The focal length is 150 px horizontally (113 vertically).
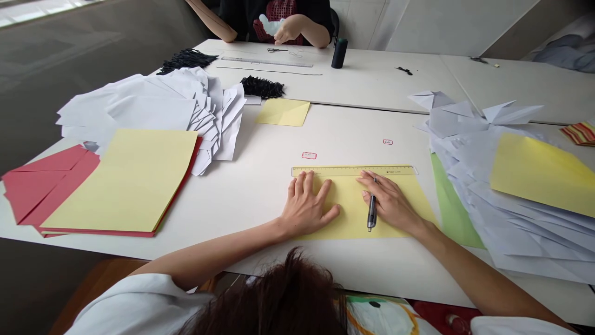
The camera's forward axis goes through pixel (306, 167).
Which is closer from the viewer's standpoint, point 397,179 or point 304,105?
point 397,179

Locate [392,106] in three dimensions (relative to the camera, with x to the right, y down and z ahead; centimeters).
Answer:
(28.2, -26.6, 48.1)

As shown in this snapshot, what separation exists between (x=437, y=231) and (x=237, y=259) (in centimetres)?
34.4

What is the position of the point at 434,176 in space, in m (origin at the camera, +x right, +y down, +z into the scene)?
(0.322, 0.030, 0.369)

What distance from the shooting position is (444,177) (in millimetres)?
363

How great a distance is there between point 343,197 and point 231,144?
33.0 centimetres

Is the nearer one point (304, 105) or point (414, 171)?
point (414, 171)

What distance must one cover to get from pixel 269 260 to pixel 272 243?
32 mm

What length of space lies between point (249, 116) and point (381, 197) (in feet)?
1.56

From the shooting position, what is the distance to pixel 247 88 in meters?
0.48

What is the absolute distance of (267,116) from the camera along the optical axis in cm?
46.4

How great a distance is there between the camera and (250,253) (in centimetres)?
23.6

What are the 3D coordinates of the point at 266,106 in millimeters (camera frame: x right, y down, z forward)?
(-134, -264, 484)

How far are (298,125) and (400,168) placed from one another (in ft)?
1.06

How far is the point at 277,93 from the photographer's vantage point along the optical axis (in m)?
0.50

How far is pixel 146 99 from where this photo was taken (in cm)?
40.2

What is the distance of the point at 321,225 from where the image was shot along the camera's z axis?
27.2 cm

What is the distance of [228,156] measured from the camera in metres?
0.37

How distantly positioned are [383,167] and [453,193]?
17.0cm

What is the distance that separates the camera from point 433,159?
39.2cm
